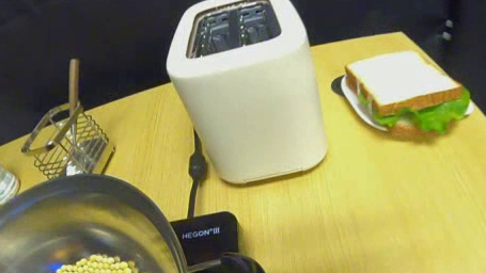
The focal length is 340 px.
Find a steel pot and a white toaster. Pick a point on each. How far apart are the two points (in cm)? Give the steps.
Steel pot: at (20, 268), depth ≈ 26.2 cm
White toaster: at (245, 86), depth ≈ 27.0 cm
Offset in the image plane ≈ 28.4 cm
Depth offset = 27.0 − 26.2 = 0.8 cm
Straight-line distance = √(offset in the image plane² + depth offset²) = √(28.4² + 0.8²) = 28.4 cm
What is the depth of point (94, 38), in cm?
60.2
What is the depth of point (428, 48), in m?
0.765
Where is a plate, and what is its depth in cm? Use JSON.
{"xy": [357, 105], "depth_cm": 39.0}
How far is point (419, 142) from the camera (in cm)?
34.4
